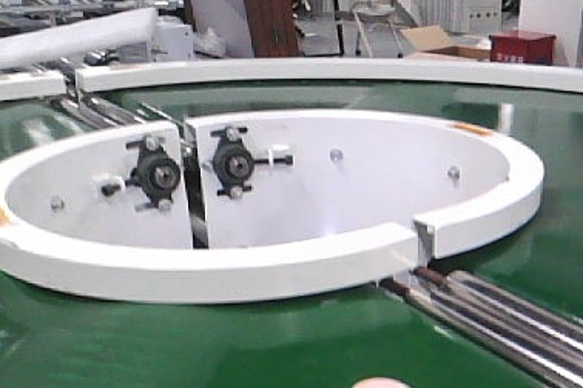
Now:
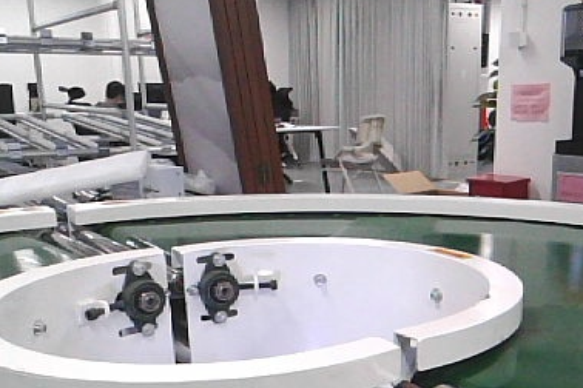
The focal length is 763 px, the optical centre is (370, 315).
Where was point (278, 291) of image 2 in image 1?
[293, 167]
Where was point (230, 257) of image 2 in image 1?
[244, 131]
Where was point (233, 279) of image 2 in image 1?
[248, 154]
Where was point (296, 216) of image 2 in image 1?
[310, 82]
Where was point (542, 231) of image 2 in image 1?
[564, 101]
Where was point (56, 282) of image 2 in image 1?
[70, 158]
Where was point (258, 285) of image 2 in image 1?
[273, 160]
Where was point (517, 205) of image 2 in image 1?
[539, 73]
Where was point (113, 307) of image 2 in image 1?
[128, 182]
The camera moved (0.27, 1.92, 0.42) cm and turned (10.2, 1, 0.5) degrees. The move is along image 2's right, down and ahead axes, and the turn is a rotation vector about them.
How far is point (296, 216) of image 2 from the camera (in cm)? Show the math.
Match in image 1: (310, 82)
Lens distortion: small
Corrected for the turn = (310, 82) rotated by (-10.2, -1, -0.5) degrees = (298, 225)
Parallax in y = 225 - 216 = 9 px, too small to triangulate
Depth: about 167.0 cm
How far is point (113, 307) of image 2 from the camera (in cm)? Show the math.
Match in image 1: (128, 182)
Lens distortion: small
Corrected for the turn = (128, 182) rotated by (-10.2, -1, -0.5) degrees = (116, 321)
Parallax in y = 321 - 307 = 14 px
Pixels from centre = 321 - 315 = 6 px
Depth = (focal length * move down - pixels from centre * move ahead) / parallax = (763 * 1.92 - 6 * 0.42) / 14 = (1464.96 - 2.52) / 14 = 1462.44 / 14 = 104.5 cm
